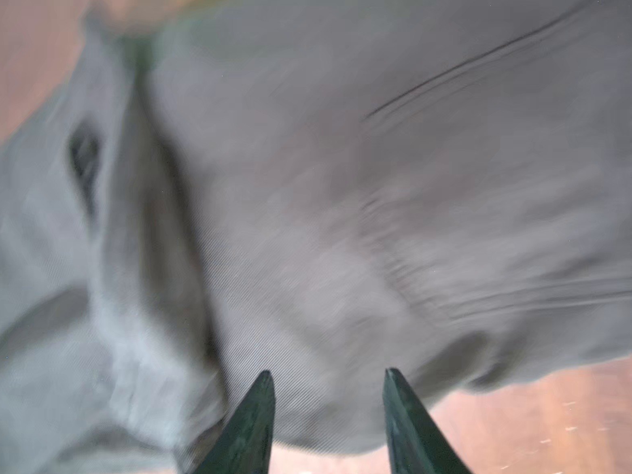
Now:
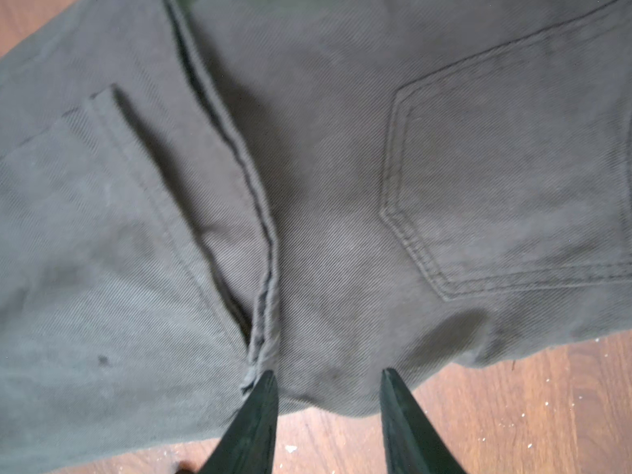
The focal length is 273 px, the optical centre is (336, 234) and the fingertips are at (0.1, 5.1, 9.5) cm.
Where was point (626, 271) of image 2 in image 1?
out of view
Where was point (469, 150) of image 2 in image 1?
[449, 169]
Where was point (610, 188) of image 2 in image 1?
[611, 195]
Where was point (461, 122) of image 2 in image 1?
[437, 141]
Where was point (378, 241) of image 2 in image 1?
[366, 268]
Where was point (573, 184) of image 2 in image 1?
[568, 193]
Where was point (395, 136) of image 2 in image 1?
[368, 164]
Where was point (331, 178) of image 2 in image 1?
[309, 212]
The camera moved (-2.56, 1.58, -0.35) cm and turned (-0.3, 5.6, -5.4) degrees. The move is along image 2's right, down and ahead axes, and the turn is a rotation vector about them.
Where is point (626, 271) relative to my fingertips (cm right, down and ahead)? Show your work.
Same point in image 1: out of view, so can't triangulate
Depth ≈ 14.2 cm
Right of the camera ≈ 15.2 cm
Down from the camera ≈ 1.8 cm
From the fingertips = (right, down, depth) - fingertips = (15.2, 1.8, 14.2) - (0.1, 5.1, 9.5) = (15.1, -3.3, 4.7) cm
Between the fingers? no
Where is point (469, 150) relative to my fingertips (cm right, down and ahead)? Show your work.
Same point in image 1: (449, 169)
Lens distortion: small
Corrected for the turn = (449, 169) rotated by (0.3, -5.6, 5.4) degrees = (424, 179)
Disparity in x = 424 - 469 = -45 px
Pixels from centre = 424 - 336 = 88 px
Depth = (focal length * move right - pixels from centre * move ahead) / disparity = (273 * (-2.56) - 88 * (-0.35)) / (-45) = (-698.88 - (-30.8)) / (-45) = -668.08 / (-45) = 14.8 cm
Right of the camera ≈ 7.2 cm
Down from the camera ≈ -4.2 cm
From the fingertips = (right, down, depth) - fingertips = (7.2, -4.2, 14.8) - (0.1, 5.1, 9.5) = (7.1, -9.3, 5.3) cm
Between the fingers? no
